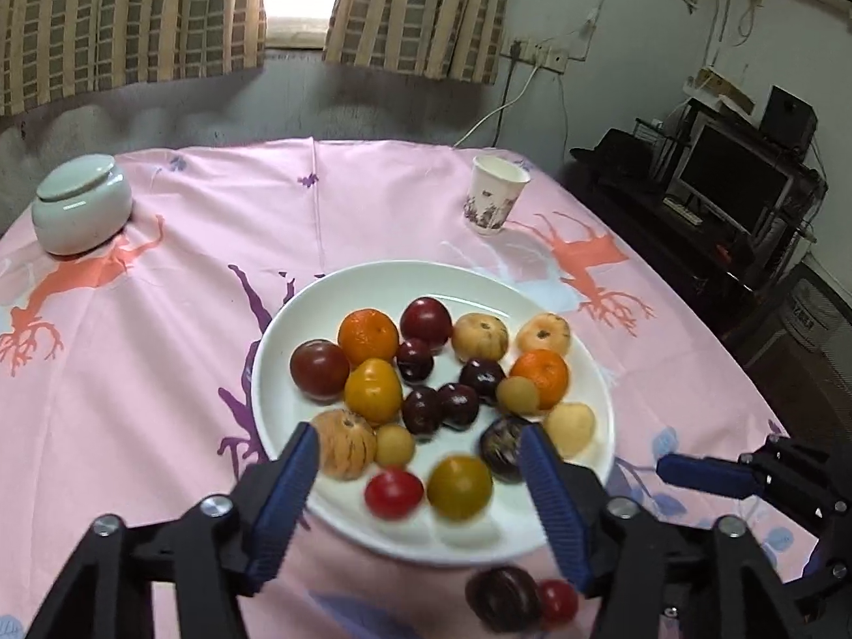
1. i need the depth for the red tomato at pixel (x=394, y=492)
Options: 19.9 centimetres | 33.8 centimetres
19.9 centimetres
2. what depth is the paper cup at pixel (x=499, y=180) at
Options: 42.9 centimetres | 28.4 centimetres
42.9 centimetres
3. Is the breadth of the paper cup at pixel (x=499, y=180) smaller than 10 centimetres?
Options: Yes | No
Yes
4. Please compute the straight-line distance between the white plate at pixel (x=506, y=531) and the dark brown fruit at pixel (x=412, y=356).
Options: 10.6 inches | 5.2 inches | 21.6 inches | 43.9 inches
5.2 inches
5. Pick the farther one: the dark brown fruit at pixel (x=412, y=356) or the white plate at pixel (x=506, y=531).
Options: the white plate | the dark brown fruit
the dark brown fruit
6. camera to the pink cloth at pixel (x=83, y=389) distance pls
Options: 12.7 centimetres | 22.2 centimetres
22.2 centimetres
